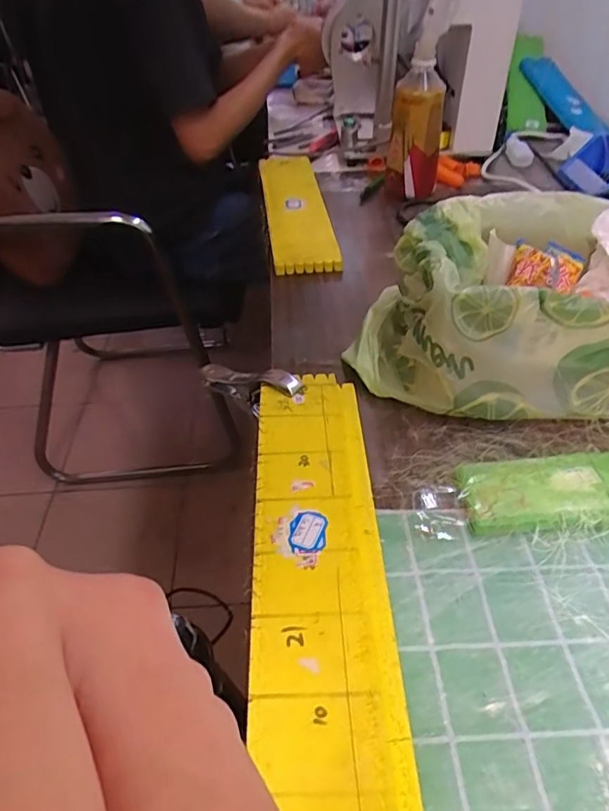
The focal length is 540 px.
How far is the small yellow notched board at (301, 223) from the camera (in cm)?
76.9
